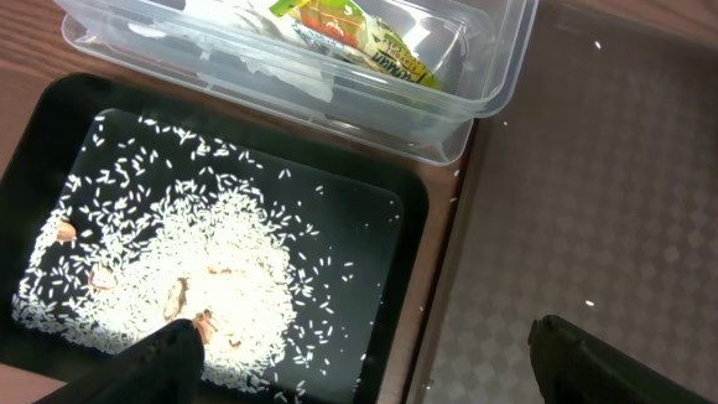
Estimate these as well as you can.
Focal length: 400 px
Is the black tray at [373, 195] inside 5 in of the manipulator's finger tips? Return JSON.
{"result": false}
